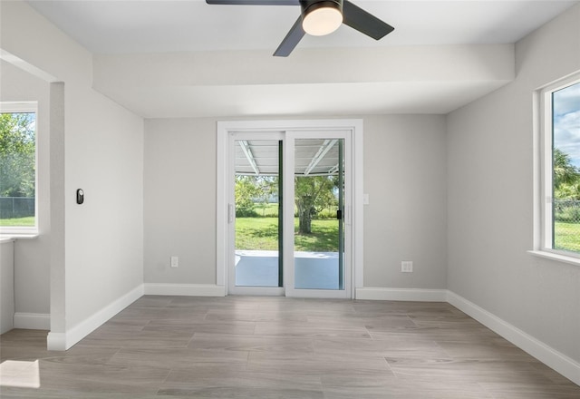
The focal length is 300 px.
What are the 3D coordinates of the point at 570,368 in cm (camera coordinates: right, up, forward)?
(187, -113, 202)

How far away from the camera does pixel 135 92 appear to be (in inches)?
110

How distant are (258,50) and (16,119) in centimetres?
239

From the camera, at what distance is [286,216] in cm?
370

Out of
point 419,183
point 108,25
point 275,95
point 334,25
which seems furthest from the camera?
point 419,183

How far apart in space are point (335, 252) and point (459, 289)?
4.59ft

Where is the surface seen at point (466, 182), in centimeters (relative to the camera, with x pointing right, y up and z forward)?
(185, 18, 318)

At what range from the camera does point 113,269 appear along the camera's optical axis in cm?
311

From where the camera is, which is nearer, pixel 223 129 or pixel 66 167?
pixel 66 167

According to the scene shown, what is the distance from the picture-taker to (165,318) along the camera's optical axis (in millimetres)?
2990

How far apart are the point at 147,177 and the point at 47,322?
5.74 ft

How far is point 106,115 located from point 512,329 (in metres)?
4.14

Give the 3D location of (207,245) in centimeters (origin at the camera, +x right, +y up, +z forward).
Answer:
(-100, -56, 370)

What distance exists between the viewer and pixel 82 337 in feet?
8.46

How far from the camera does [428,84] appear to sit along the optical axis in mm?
2621

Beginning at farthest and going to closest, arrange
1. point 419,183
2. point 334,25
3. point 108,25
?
point 419,183
point 108,25
point 334,25

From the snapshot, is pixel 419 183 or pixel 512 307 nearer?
pixel 512 307

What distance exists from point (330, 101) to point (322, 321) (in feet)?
7.13

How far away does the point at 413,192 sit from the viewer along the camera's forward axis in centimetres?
356

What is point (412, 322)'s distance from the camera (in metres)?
2.93

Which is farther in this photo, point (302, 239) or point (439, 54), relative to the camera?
point (302, 239)

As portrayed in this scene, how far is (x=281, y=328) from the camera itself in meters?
2.77

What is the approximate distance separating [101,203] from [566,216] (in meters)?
3.87
